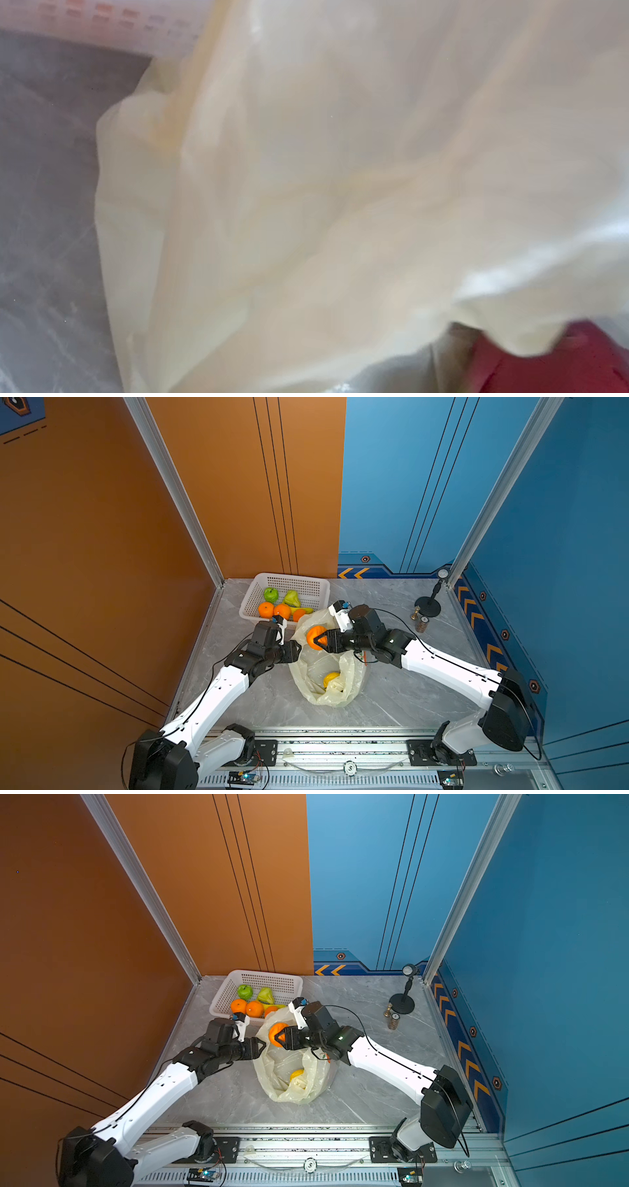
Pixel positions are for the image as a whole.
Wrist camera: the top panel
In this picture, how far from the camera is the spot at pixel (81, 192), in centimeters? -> Roughly 21.5 centimeters.
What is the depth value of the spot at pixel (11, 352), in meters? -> Approximately 0.186 meters.
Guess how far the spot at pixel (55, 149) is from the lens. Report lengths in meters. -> The spot at pixel (55, 149) sits about 0.213 meters away.
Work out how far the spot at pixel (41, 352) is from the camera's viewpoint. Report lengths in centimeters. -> Somewhere near 19.2 centimeters.
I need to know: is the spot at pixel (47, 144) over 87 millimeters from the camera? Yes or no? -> yes
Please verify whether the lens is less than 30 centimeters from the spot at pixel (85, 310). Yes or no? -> yes
